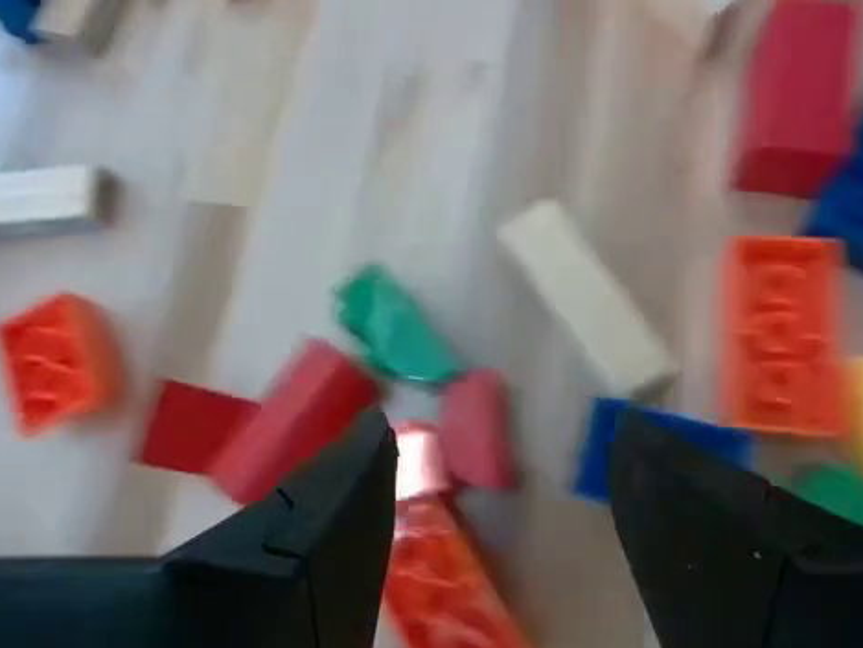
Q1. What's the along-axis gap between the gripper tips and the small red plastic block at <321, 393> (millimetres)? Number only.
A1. 83

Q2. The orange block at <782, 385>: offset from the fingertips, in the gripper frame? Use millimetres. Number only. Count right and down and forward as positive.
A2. 94, 21, 70

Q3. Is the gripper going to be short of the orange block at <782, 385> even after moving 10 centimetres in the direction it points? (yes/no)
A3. no

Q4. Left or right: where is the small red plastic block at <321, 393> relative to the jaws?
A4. left

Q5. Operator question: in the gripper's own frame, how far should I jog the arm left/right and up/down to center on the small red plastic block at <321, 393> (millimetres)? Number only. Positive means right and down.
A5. -51, 30

